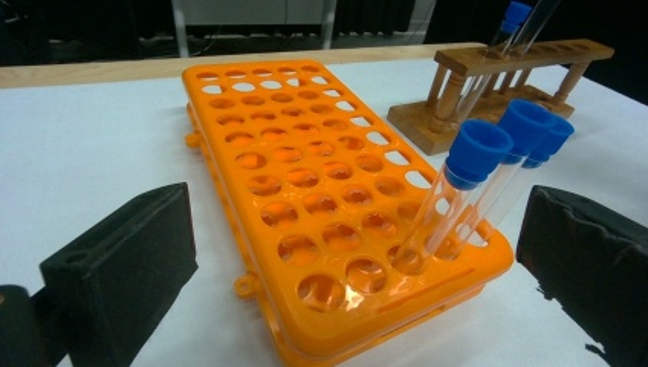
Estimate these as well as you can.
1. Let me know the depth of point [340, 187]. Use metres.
Approximately 0.185 metres.
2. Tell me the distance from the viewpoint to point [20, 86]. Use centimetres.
Its depth is about 33.4 centimetres.
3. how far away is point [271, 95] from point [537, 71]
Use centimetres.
About 48.4 centimetres apart.
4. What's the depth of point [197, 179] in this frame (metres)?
I'd estimate 0.243 metres.
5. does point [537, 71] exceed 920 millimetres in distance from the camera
no
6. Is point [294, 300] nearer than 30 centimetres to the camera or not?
yes
